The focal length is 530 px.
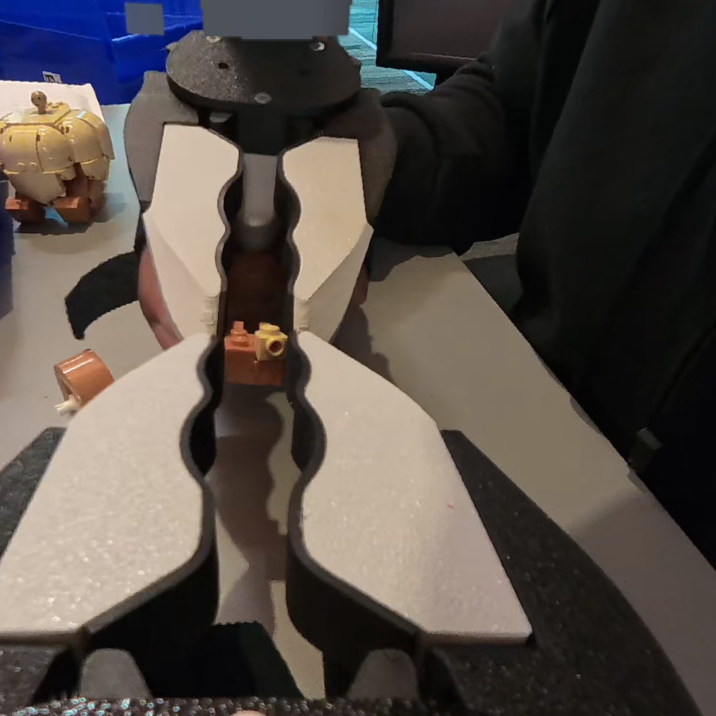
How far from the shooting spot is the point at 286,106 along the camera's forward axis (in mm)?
189

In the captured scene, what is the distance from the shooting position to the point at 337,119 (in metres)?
0.20

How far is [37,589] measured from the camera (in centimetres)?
5.9

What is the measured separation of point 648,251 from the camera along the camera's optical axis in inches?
9.50

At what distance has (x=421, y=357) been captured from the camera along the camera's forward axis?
28.5 cm

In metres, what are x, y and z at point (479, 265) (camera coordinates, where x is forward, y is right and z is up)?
(0.400, 0.079, 0.064)

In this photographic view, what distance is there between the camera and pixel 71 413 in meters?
0.22

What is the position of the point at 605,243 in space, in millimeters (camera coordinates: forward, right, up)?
(265, 104, 50)

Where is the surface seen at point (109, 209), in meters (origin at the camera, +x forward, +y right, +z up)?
(0.375, -0.188, 0.112)

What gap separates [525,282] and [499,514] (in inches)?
10.77

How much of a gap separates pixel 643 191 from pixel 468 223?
137mm

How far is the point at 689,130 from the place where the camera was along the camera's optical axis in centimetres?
23.0

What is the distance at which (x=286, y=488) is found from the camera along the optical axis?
0.21 m

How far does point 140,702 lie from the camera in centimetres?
4.7
